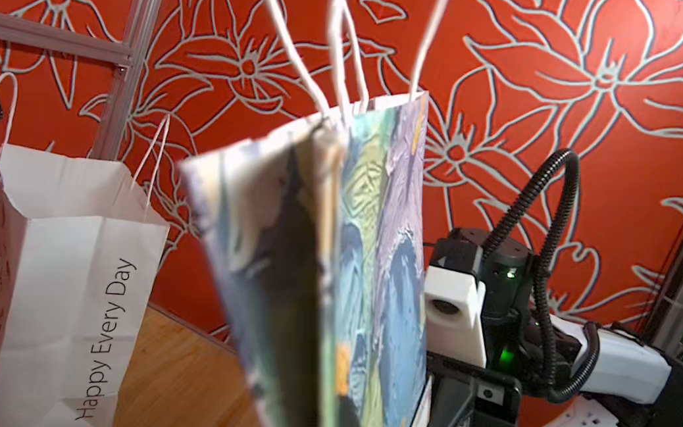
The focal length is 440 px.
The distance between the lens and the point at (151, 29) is 836 millimetres.
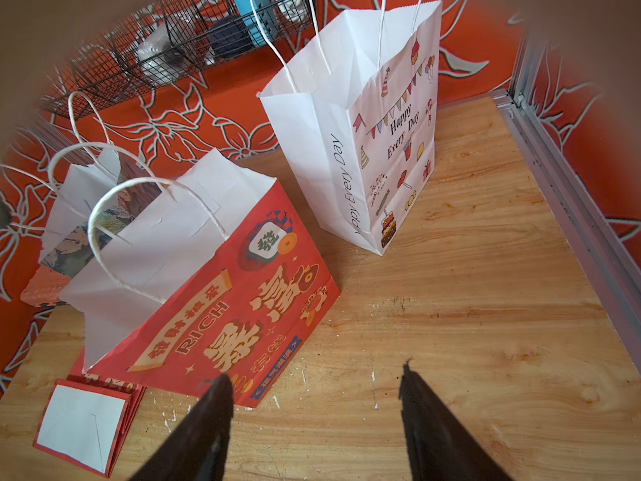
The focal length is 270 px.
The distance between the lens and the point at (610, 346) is 323 millimetres.
